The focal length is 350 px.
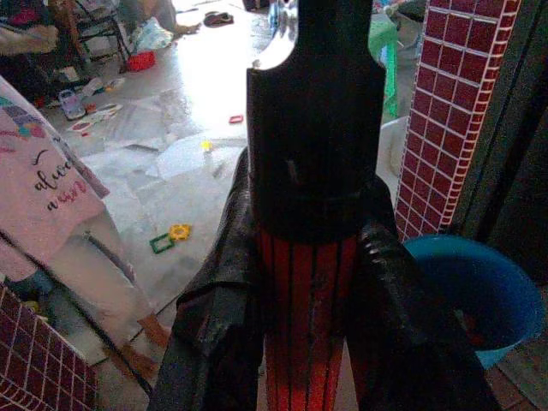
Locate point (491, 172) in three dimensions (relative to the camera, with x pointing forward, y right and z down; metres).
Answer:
(0.724, 0.449, -0.071)

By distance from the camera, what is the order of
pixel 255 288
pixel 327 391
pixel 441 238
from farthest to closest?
pixel 441 238, pixel 327 391, pixel 255 288

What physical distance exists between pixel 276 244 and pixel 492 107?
0.697m

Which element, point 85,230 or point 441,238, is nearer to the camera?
point 85,230

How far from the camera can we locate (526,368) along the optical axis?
78.1 centimetres

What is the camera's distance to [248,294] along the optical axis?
0.060 m

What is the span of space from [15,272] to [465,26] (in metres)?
0.840

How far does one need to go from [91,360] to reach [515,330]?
96.4cm

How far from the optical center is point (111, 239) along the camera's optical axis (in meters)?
0.711

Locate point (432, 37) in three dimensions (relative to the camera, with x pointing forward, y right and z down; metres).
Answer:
(0.646, 0.291, -0.316)

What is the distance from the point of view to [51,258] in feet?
1.934

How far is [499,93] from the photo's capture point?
59.8cm

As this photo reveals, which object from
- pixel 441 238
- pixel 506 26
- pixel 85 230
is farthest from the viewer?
pixel 441 238

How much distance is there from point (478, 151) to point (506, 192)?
0.528 ft

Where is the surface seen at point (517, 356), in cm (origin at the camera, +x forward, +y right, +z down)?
(80.0, 55.5, 34.6)

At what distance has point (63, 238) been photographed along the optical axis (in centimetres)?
59.0

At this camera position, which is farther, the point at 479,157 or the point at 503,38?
the point at 479,157

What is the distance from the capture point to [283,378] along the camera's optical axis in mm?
91

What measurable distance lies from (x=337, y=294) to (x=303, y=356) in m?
0.024

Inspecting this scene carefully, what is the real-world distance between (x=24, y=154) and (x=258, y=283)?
60.0cm

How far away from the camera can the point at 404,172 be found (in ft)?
2.843

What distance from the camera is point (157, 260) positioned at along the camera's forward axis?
1100mm

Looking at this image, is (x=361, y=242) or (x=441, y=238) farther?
(x=441, y=238)
